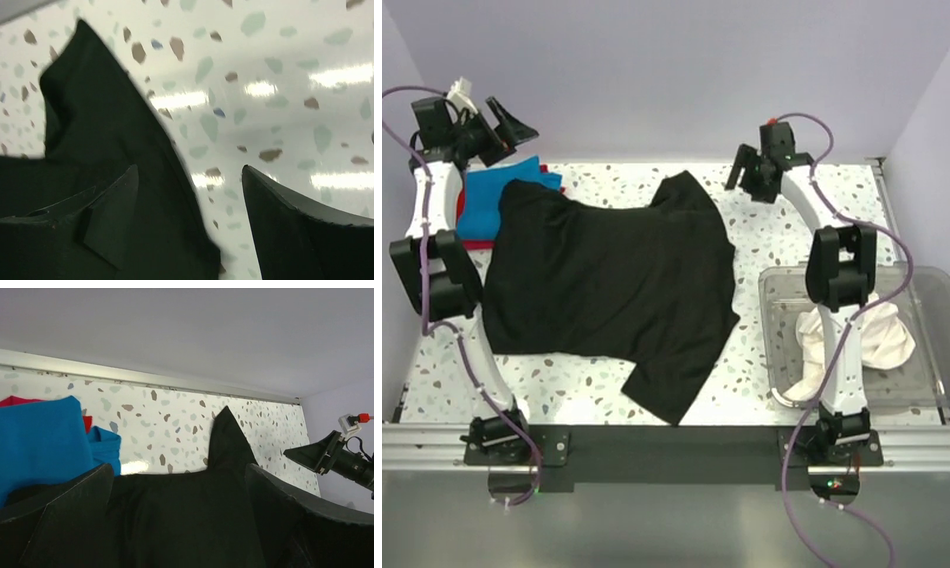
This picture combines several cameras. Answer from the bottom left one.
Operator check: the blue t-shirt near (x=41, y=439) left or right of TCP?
Looks like left.
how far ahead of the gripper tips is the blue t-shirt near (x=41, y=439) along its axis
Approx. 0.054 meters.
